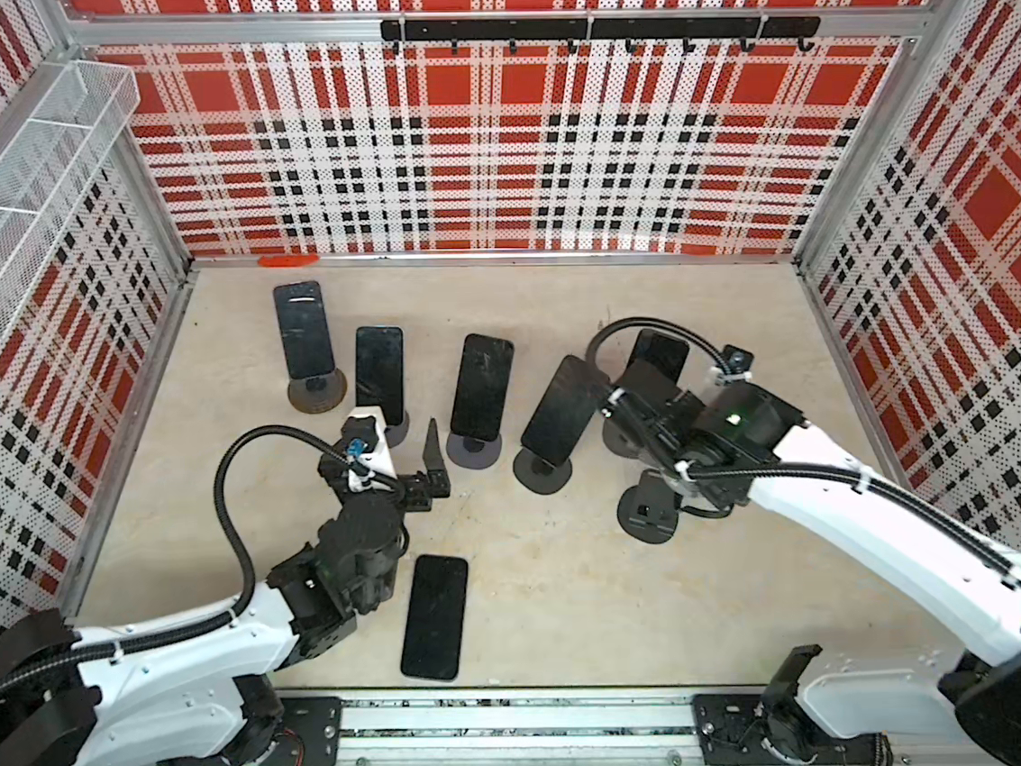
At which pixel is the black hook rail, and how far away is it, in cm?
(569, 29), 89.6 cm
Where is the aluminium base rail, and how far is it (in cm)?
(405, 763), 74.0 cm
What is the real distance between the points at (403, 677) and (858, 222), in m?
1.005
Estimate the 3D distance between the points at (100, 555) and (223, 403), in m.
0.267
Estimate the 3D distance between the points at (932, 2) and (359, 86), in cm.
80.8
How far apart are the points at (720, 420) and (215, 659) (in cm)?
43.9
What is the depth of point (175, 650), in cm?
49.7
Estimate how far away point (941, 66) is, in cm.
92.9
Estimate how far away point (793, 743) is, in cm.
65.6
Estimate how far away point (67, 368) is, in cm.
93.5
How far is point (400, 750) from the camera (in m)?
0.742
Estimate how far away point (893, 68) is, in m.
0.976
